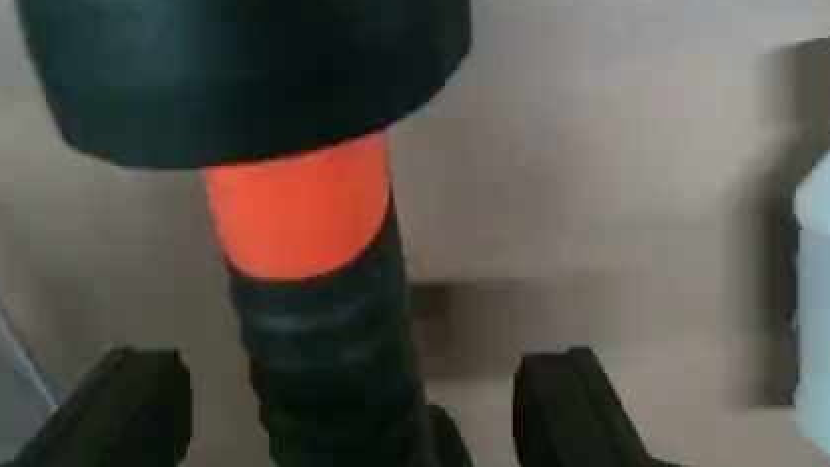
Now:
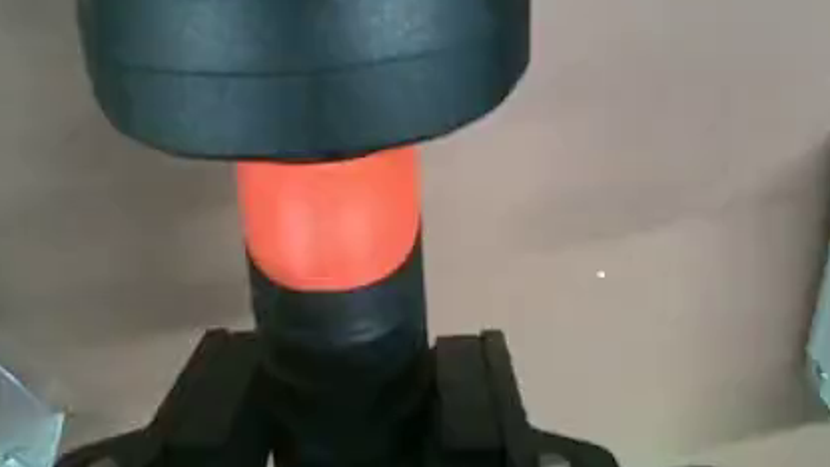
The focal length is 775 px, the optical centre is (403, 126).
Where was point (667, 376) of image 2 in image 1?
out of view
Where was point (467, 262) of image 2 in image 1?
out of view
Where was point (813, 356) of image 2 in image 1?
out of view
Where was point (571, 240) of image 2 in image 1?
out of view
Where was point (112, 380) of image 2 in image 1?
out of view
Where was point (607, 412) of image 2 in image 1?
out of view
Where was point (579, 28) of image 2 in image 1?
out of view
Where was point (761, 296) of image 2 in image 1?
out of view
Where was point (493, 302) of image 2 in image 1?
out of view
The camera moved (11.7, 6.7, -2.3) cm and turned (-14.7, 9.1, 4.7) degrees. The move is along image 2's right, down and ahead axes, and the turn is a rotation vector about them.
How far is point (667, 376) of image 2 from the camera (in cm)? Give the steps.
In image 1: out of view, so can't triangulate
Estimated depth ≈ 39.3 cm
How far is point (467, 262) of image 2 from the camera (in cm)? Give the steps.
In image 1: out of view, so can't triangulate
Estimated depth ≈ 33.7 cm
